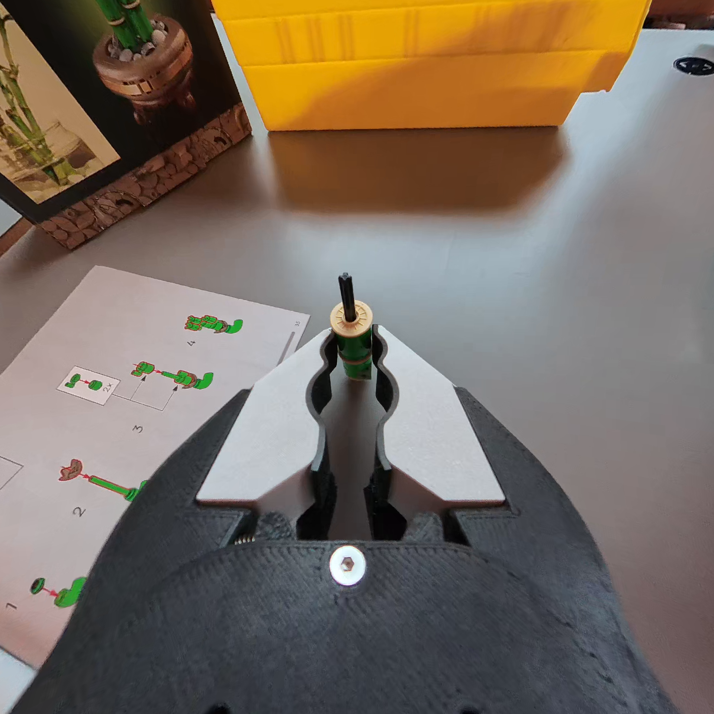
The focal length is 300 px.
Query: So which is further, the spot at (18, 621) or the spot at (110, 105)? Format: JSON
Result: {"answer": "spot at (110, 105)"}
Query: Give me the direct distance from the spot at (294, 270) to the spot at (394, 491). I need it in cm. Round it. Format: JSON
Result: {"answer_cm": 18}
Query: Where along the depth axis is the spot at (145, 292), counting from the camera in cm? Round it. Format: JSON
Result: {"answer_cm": 21}
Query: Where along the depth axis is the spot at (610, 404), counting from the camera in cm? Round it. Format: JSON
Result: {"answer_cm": 16}
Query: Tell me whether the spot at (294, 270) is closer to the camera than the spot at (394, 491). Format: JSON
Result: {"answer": false}
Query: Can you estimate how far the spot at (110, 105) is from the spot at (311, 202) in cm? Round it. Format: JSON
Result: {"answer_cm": 14}
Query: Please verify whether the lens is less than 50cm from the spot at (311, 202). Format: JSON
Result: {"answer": true}
